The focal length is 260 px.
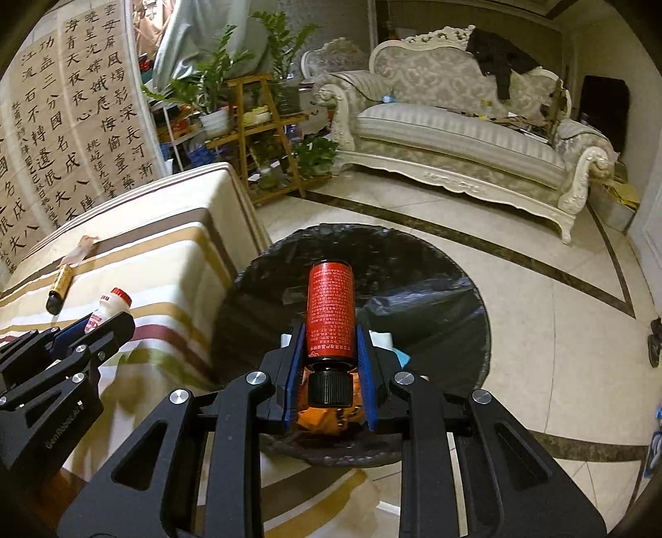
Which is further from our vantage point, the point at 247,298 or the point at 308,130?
the point at 308,130

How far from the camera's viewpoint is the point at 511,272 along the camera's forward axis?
3.108ft

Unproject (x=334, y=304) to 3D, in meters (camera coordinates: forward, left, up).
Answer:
(0.114, -0.001, -0.016)

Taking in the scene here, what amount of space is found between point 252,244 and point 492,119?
1.560m

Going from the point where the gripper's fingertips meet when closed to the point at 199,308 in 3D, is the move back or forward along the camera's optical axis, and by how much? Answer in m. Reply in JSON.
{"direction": "forward", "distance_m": 0.074}

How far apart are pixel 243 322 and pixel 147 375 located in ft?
0.463

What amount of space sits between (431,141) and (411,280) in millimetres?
1175

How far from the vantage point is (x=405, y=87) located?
59.55 inches

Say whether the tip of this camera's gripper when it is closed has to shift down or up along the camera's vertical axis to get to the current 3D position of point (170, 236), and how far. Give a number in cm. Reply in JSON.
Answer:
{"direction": "up", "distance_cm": 6.8}

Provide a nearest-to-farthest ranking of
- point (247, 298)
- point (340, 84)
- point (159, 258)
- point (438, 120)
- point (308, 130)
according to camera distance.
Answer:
point (159, 258), point (247, 298), point (438, 120), point (340, 84), point (308, 130)

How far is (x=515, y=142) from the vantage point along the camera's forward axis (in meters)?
0.934

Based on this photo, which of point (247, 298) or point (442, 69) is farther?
point (442, 69)

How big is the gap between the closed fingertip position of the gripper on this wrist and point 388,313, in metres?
0.155

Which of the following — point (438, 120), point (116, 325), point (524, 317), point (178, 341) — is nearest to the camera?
point (116, 325)

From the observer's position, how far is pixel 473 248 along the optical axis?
1078mm

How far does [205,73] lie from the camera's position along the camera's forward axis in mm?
840

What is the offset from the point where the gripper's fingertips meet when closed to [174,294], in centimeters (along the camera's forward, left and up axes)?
(4.2, 12.4, 1.6)

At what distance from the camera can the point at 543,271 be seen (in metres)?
0.921

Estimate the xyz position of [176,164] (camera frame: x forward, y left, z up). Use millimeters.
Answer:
(1117, 845, 557)

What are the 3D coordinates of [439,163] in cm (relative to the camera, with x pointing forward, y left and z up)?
(126.4, -60.1, 58.4)

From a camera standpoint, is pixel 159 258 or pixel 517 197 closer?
pixel 159 258

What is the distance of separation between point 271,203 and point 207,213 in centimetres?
127.0

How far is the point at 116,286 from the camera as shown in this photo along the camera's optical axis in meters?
0.180

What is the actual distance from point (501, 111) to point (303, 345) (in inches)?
77.60

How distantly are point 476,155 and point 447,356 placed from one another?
125.7cm

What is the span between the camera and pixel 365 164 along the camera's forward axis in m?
1.504

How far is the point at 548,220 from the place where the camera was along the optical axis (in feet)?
3.875
